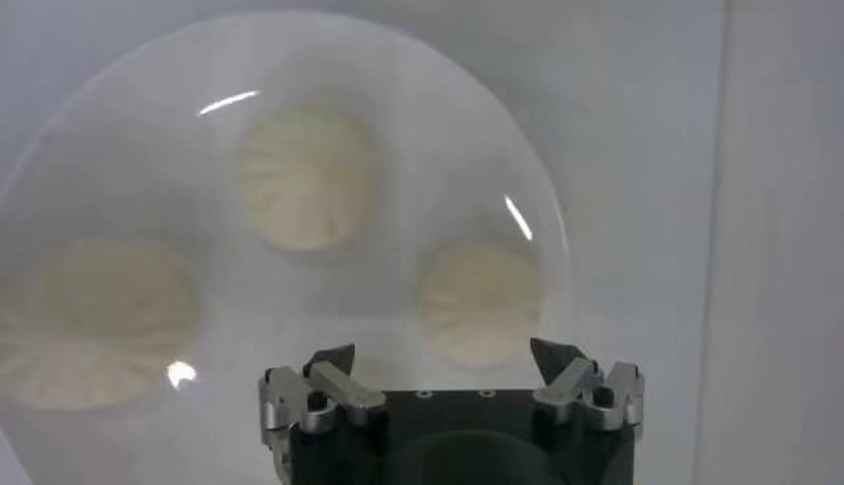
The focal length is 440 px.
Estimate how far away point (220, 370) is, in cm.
24.5
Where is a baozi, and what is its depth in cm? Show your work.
Position in the image: (482, 302)
Endpoints: (478, 241), (478, 365)
Span in pixels = 365 - 241 = 124 px
True span ≈ 8.5 cm
Depth = focal length * true span / span in pixels = 440 * 8.5 / 124 = 30.2 cm
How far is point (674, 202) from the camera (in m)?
0.35
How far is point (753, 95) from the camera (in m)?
0.37
